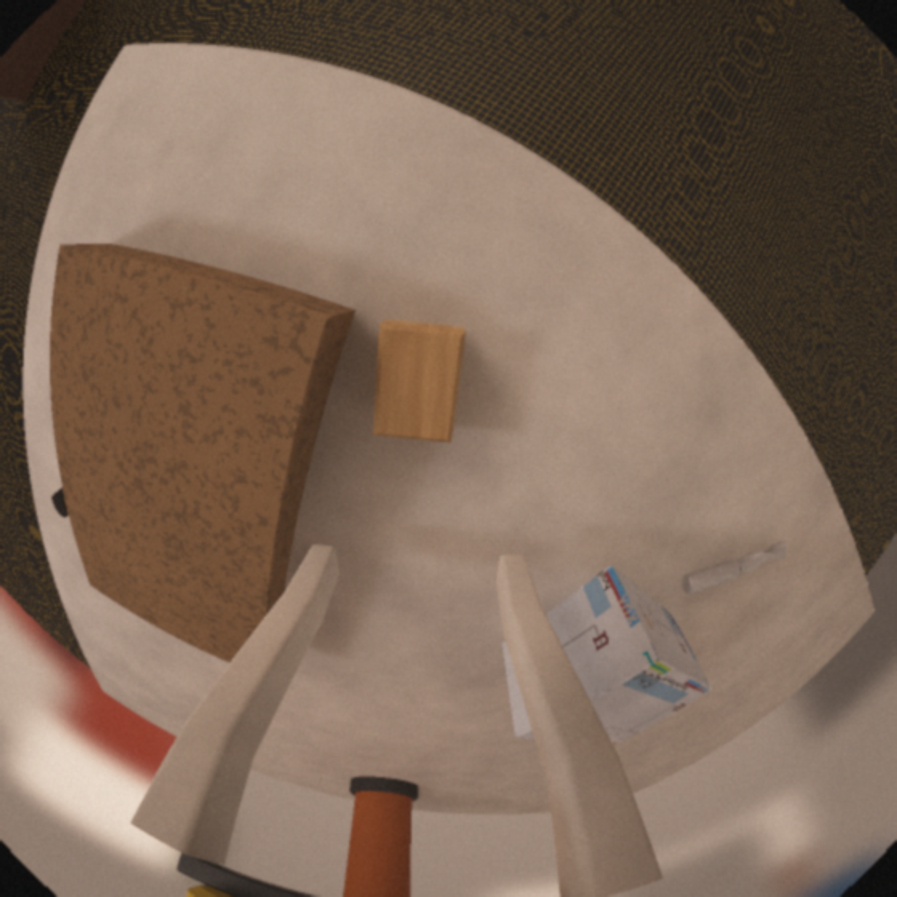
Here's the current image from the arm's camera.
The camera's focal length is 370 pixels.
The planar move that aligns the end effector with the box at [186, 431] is seven centimetres to the left and six centimetres up.
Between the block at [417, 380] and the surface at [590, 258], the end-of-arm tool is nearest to the block at [417, 380].
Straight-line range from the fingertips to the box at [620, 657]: nine centimetres.
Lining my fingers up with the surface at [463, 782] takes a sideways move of three centimetres to the right.
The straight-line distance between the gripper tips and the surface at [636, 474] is ten centimetres.
